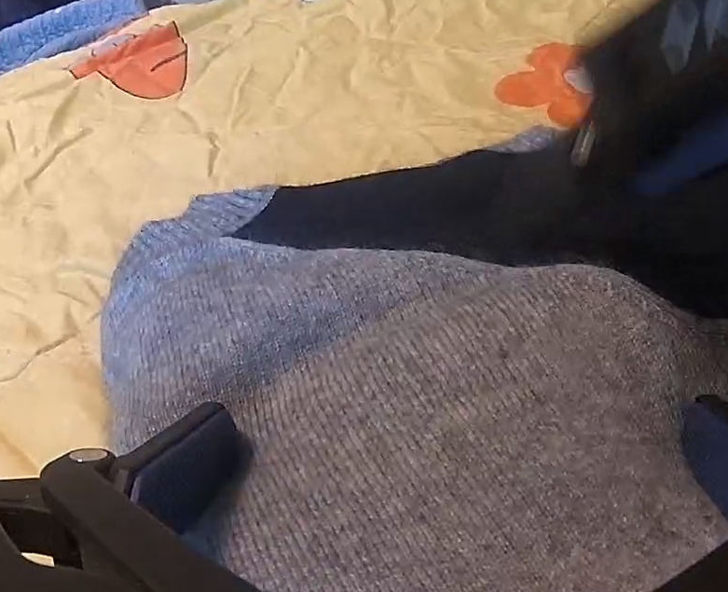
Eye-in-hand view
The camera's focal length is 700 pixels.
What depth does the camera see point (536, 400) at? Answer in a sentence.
It's roughly 13.3 centimeters from the lens.
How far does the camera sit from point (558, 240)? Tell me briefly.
17.1 centimeters, roughly.
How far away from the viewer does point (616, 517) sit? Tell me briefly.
Around 11.1 centimeters.
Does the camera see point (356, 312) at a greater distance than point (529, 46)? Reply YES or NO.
NO
